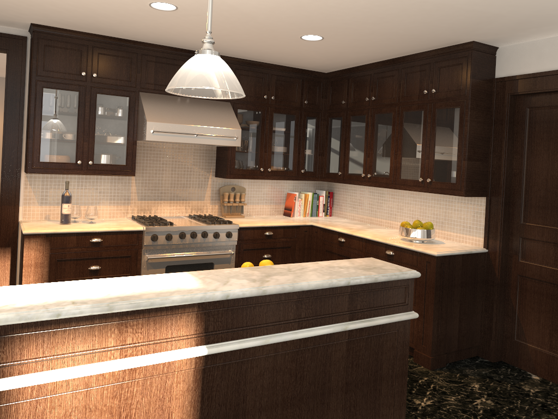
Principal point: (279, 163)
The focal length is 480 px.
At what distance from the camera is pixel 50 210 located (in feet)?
14.5

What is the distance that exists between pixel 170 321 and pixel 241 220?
136 inches

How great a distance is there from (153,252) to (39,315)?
116 inches

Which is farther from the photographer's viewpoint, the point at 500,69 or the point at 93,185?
the point at 93,185

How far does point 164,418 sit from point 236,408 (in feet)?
0.87

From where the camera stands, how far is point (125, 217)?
15.6 feet

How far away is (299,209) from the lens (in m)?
5.58

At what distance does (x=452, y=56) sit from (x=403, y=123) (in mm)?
752

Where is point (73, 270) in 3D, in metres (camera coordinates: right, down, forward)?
(-1.70, 0.88, 3.97)

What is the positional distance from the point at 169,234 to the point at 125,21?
184 centimetres

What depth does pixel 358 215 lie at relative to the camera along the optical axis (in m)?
5.45

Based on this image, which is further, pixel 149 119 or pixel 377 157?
pixel 377 157

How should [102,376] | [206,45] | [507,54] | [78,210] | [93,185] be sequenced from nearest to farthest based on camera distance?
[102,376] → [206,45] → [507,54] → [78,210] → [93,185]

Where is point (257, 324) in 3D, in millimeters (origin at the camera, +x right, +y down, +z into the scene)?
(-79, 590, 1773)

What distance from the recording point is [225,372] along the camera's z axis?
171 cm

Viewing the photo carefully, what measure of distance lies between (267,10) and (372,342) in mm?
2276

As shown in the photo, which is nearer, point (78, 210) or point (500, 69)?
point (500, 69)

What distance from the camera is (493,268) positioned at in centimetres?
396

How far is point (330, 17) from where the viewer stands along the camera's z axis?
3.42 metres

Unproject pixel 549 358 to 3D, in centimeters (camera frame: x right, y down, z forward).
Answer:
(204, 147, 363)

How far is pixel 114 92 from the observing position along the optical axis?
172 inches

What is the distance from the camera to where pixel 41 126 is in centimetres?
409

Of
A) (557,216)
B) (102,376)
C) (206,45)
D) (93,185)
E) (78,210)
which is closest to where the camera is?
(102,376)
